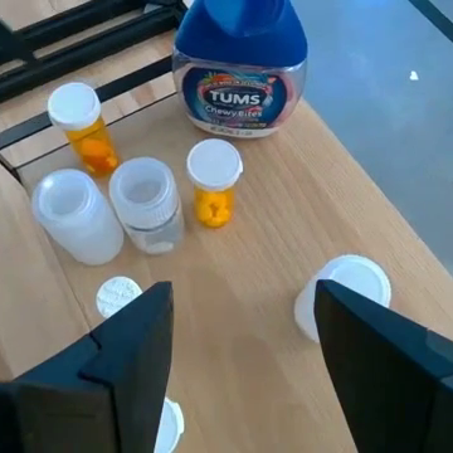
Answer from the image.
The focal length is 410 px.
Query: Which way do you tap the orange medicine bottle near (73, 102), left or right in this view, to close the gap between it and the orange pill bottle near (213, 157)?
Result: right
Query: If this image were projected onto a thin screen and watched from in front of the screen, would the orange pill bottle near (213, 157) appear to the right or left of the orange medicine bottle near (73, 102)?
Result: right
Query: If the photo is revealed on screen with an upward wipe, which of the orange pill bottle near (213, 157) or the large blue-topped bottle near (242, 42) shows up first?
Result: the orange pill bottle
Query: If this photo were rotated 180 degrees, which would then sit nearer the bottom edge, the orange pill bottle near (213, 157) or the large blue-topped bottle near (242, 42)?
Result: the large blue-topped bottle
